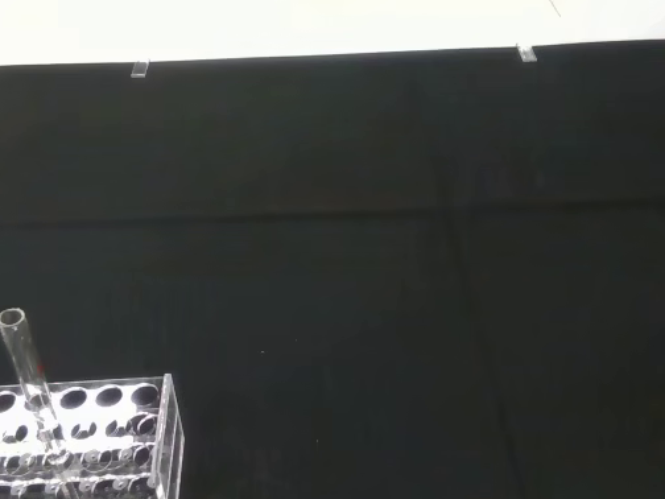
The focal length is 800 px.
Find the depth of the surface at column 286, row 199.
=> I'd estimate 82.9 cm.
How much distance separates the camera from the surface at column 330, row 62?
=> Approximately 105.6 cm.
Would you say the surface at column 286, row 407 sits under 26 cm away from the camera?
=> no
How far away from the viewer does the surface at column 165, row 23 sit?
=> The depth is 104.0 cm.
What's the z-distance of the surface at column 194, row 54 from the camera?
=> The camera is 106.5 cm from the surface at column 194, row 54.
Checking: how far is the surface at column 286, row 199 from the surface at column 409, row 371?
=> 25.5 cm or so.
